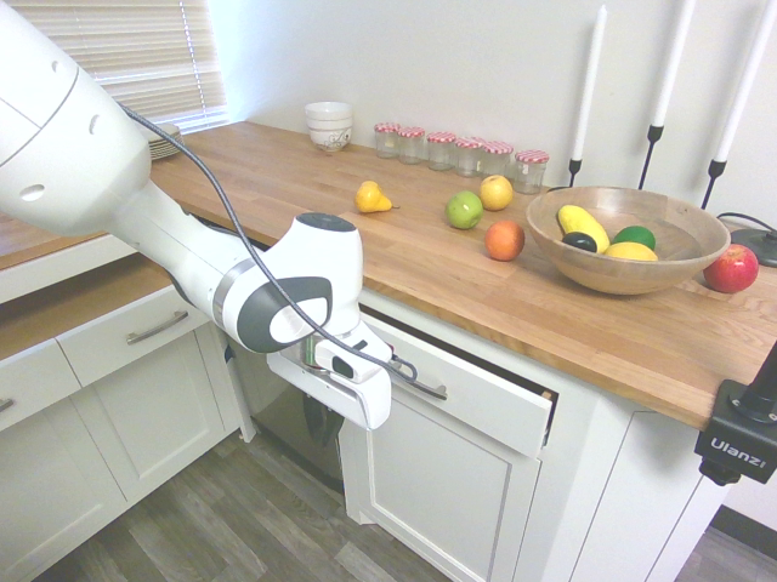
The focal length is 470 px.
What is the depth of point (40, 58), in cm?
26.9
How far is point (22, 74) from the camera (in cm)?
25.9
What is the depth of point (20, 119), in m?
0.26
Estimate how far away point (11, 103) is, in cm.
25.7
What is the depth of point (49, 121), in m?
0.27
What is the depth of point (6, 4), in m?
0.27
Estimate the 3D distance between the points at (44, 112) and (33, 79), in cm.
1.7
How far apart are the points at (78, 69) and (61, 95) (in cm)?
2.9
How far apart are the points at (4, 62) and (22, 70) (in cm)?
0.8
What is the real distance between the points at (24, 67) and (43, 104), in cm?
2.0
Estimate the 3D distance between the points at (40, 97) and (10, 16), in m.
0.04
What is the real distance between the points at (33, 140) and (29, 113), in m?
0.01
